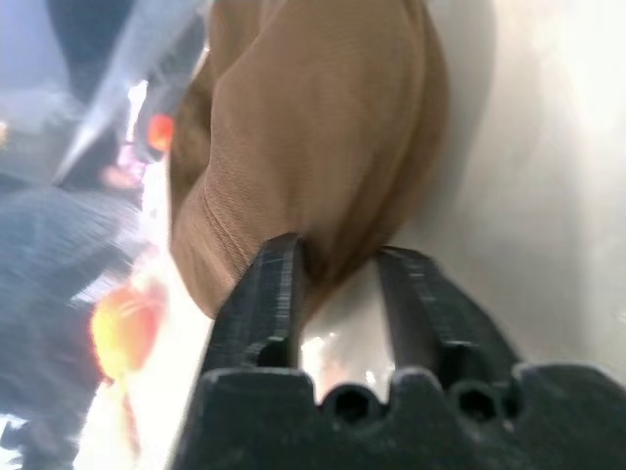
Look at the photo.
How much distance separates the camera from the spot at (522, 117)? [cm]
10.3
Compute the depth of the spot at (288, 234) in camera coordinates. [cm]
9.7
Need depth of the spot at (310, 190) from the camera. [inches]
4.1
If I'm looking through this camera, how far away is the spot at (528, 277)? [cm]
9.3
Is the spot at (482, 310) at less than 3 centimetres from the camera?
no
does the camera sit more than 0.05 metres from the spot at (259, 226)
yes
